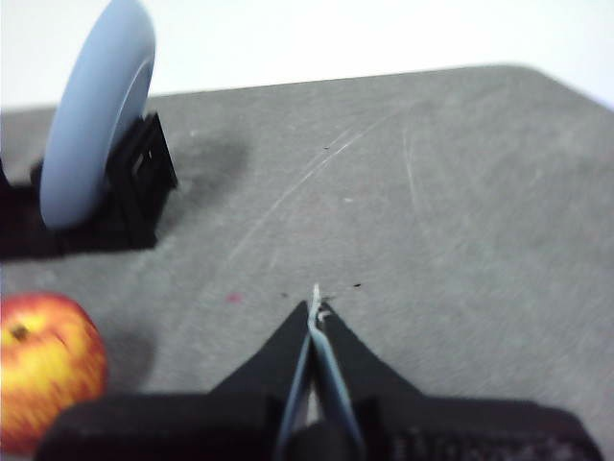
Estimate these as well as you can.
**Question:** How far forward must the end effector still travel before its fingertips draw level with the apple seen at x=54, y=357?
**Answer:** 5.4 centimeters

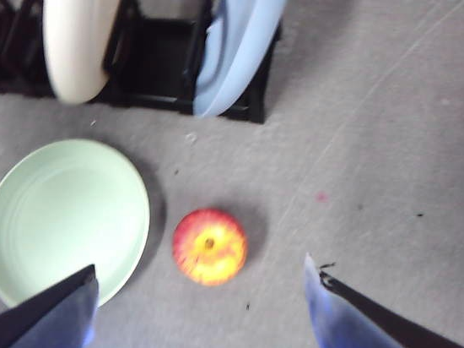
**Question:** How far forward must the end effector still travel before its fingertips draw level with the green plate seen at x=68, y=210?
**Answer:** 29.8 centimeters

